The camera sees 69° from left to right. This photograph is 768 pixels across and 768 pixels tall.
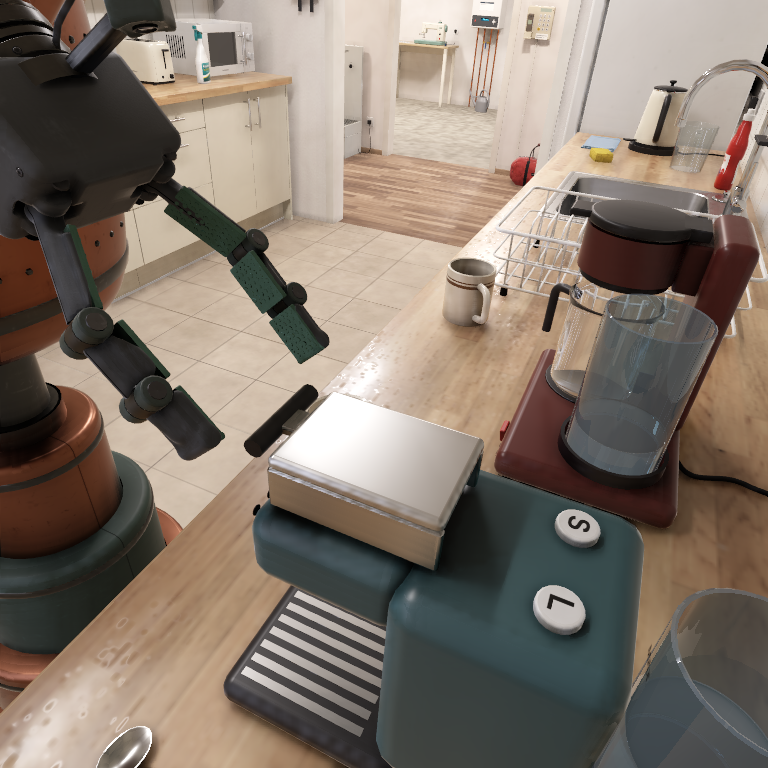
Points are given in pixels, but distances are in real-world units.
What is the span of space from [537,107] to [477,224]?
166.4 cm

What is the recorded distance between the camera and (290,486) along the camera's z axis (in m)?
0.30

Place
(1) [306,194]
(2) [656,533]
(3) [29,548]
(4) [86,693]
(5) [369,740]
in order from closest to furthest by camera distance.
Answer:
(5) [369,740] → (4) [86,693] → (2) [656,533] → (3) [29,548] → (1) [306,194]

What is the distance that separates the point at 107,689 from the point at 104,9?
139.04 inches

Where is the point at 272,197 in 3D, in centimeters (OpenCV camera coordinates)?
(-74.3, -124.2, 372.3)

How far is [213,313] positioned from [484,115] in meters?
6.83

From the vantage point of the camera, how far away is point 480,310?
2.958 ft

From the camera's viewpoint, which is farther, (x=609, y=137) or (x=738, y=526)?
(x=609, y=137)

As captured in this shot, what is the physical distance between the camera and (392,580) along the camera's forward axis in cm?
28.5

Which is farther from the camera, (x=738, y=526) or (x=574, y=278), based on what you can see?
(x=574, y=278)

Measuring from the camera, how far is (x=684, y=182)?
5.864 feet

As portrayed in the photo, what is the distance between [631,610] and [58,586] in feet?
2.68

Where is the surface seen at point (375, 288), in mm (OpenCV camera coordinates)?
(-48, -536, 3140)

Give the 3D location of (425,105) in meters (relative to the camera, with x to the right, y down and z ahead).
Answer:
(0.641, -4.299, 8.630)

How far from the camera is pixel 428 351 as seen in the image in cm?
84.9

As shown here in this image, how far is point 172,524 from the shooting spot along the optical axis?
43.64 inches

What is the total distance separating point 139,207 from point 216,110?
74.1 cm

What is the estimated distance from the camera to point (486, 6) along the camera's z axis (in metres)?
7.77

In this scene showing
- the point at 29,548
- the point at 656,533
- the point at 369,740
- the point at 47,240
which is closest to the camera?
the point at 47,240

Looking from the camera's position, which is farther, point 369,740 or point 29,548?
point 29,548

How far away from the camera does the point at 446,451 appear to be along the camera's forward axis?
30.3 cm

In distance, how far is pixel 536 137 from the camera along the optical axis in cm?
509.1

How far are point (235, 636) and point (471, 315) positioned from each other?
1.985 feet
